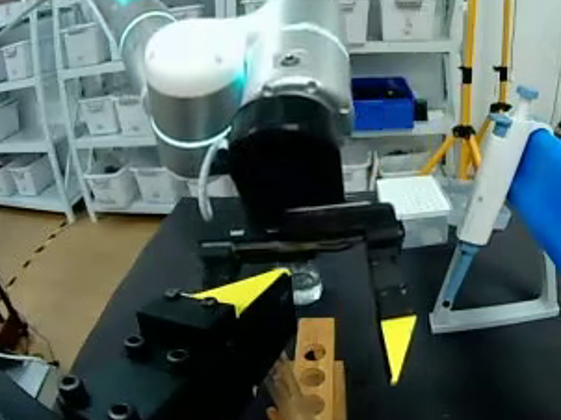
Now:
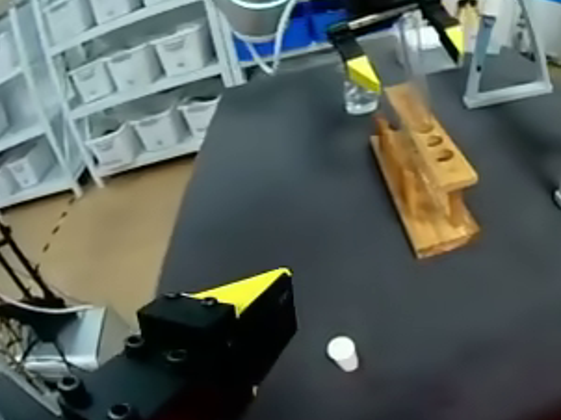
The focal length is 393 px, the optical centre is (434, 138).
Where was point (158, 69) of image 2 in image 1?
hidden
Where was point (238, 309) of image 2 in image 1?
on the gripper
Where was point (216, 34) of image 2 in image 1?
hidden
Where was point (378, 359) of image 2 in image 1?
out of view
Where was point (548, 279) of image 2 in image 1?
out of view
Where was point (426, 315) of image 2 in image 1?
out of view
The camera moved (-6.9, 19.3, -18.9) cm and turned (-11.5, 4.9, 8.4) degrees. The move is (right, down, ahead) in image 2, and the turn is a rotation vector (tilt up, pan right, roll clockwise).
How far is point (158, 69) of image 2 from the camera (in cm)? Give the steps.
Match in image 1: hidden, so can't triangulate
Depth: about 183.4 cm
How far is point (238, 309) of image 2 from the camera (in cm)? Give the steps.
Match in image 1: it moves with the camera, so can't triangulate
Depth: about 7.6 cm
